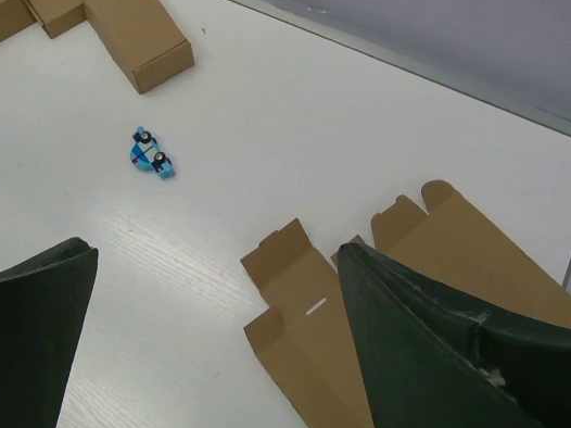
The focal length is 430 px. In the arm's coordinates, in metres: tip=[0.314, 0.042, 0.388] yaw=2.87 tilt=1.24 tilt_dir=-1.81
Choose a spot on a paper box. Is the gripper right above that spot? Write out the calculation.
Paper box: at (313, 299)
Going straight down, the gripper lands at: (245, 324)
Offset right in the image ≈ 0.081 m
Offset up in the image ≈ 0.029 m
Image right, in the arm's axes = (cos(yaw), sin(yaw)) = (cos(2.87), sin(2.87)) = (-0.963, 0.268)
Image up, in the arm's axes = (-sin(yaw), cos(yaw)) = (-0.268, -0.963)
Move = offset right * image right + offset up * image up = 0.081 * (-0.963, 0.268) + 0.029 * (-0.268, -0.963) = (-0.086, -0.006) m
Goal = tip + move = (0.314, 0.042) + (-0.086, -0.006) = (0.228, 0.036) m
Distance to move = sqrt((-0.086)^2 + (-0.006)^2) = 0.086 m
Lined up (within 0.02 m)? 0.086 >= 0.02, so no
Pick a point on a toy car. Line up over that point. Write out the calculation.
Toy car: at (151, 152)
Going straight down, the gripper lands at: (245, 324)
Offset right in the image ≈ -0.123 m
Offset up in the image ≈ 0.219 m
Image right, in the arm's axes = (cos(yaw), sin(yaw)) = (cos(2.87), sin(2.87)) = (-0.963, 0.268)
Image up, in the arm's axes = (-sin(yaw), cos(yaw)) = (-0.268, -0.963)
Move = offset right * image right + offset up * image up = -0.123 * (-0.963, 0.268) + 0.219 * (-0.268, -0.963) = (0.060, -0.244) m
Goal = tip + move = (0.314, 0.042) + (0.060, -0.244) = (0.374, -0.202) m
Distance to move = sqrt(0.060^2 + (-0.244)^2) = 0.251 m
Lined up before the move (within 0.02 m)? 0.251 >= 0.02, so no
